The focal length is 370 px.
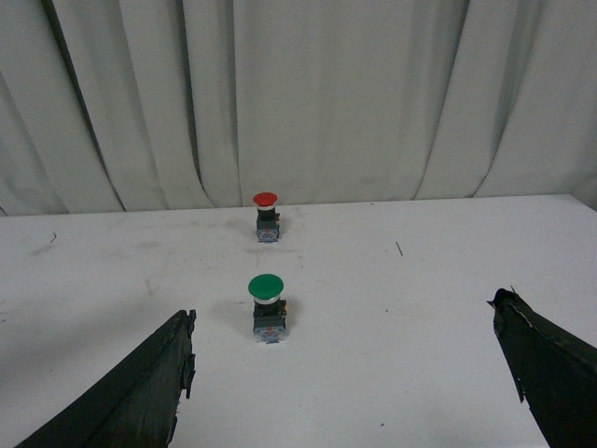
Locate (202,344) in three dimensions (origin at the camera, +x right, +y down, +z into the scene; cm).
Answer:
(-11.3, 13.5, 43.1)

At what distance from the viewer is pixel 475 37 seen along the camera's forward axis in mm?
539

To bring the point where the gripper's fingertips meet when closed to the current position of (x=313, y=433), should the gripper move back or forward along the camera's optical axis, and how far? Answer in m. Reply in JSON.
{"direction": "forward", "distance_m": 0.238}

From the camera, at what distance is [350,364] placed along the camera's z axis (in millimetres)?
402

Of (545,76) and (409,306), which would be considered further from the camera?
(545,76)

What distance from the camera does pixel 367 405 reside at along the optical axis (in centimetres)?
36.0

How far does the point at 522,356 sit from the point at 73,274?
611 mm

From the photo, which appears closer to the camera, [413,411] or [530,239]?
[413,411]

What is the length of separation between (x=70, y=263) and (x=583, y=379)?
25.85 inches

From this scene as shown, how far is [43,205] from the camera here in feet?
2.32

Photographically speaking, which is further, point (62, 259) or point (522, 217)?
point (522, 217)

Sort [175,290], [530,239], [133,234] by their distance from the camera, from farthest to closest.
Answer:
1. [133,234]
2. [530,239]
3. [175,290]

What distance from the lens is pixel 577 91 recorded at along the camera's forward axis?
0.59 meters

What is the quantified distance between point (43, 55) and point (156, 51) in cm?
17.3

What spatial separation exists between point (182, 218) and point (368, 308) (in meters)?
0.39

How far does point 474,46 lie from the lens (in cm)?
54.5

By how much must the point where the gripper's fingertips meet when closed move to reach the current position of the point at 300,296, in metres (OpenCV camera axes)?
(-0.006, 0.068, 0.399)

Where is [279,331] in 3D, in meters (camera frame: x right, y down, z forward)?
(-0.023, 0.116, 0.418)

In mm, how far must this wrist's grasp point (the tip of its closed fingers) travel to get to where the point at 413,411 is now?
314

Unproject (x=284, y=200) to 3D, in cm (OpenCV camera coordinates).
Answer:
(-2.8, -5.4, 71.3)

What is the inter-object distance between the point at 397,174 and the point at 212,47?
1.237 feet

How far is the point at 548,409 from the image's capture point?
8.2 cm

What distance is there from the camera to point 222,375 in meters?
0.39

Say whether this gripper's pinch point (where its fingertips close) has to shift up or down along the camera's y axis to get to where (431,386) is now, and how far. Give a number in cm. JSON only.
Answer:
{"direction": "down", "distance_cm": 13.9}

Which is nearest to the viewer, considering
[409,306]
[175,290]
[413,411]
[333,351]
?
[413,411]

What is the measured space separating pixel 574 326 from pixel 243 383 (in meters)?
0.39

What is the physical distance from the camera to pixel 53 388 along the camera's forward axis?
0.39 metres
